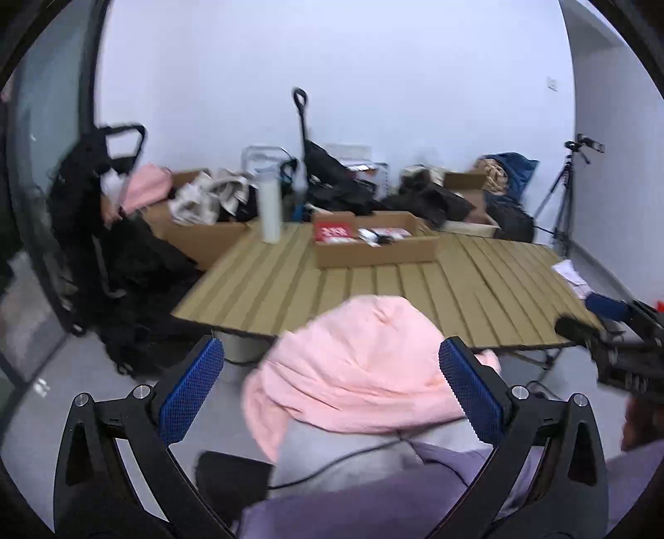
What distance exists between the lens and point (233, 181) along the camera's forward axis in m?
0.850

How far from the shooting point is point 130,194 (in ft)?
3.452

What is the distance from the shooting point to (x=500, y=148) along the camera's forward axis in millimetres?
1051

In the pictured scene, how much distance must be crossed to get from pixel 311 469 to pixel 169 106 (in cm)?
181.3

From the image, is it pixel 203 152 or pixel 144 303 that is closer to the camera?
pixel 144 303

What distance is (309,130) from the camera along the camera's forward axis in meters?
1.199

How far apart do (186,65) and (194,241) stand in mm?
1176

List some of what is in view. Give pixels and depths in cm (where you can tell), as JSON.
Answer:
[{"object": "tripod", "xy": [568, 170]}, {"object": "slatted tabletop", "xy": [415, 290], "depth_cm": 52.6}, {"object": "pink garment", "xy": [353, 365], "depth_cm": 29.5}]

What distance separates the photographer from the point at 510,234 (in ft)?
2.552

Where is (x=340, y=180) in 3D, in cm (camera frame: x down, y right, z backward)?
(-36.0, 4.6, -107.7)

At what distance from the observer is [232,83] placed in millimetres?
1088

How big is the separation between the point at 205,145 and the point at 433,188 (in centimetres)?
126.3

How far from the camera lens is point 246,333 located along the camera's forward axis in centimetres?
42.2

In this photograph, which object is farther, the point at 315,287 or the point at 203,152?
the point at 203,152

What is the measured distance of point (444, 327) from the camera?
1.396 feet

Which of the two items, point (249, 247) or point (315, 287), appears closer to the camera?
point (315, 287)

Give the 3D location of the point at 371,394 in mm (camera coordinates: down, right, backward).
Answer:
(148, 47, -259)

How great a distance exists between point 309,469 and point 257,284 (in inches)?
16.14
